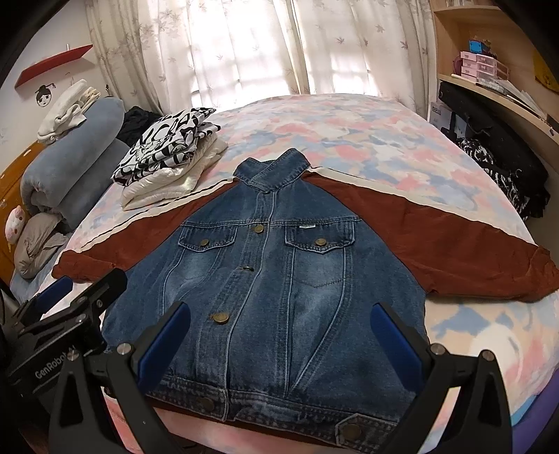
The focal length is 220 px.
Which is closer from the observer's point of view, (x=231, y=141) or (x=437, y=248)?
(x=437, y=248)

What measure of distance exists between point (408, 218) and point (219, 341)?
35.4 cm

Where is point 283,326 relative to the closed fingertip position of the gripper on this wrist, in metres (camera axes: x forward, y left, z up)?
(0.085, -0.002, -0.053)

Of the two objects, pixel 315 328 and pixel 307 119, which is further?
pixel 307 119

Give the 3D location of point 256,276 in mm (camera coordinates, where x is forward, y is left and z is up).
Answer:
(299, 34, -50)

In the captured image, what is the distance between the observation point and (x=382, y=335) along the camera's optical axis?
9.1 cm

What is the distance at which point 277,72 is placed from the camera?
1.06m

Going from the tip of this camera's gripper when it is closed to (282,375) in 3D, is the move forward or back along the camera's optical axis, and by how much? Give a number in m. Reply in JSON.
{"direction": "forward", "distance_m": 0.049}

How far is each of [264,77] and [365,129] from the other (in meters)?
0.91

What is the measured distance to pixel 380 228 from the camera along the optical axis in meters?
0.33

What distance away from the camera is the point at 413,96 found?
85.3 cm

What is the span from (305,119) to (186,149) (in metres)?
0.51

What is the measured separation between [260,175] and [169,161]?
24.0 cm

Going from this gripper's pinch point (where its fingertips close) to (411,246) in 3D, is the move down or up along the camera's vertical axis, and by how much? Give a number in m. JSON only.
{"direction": "up", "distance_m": 0.027}

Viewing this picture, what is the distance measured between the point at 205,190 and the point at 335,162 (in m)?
0.34

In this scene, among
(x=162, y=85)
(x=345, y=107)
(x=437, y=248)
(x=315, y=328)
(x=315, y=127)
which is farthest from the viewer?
(x=162, y=85)

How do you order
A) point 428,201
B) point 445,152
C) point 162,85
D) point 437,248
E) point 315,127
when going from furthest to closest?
point 162,85 → point 315,127 → point 445,152 → point 428,201 → point 437,248

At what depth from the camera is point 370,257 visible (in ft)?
0.95

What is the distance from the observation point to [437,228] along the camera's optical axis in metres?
0.31

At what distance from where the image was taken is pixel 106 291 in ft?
0.33

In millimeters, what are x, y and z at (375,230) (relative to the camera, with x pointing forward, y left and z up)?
(326, -155, 17)

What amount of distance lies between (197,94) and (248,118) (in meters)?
0.73

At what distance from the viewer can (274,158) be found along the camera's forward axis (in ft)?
1.89

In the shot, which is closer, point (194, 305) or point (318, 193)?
point (194, 305)

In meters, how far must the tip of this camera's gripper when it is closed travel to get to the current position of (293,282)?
0.17

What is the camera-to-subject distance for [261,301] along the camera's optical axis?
0.25m

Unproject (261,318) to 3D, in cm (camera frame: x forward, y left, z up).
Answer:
(22.1, 2.0, -8.4)
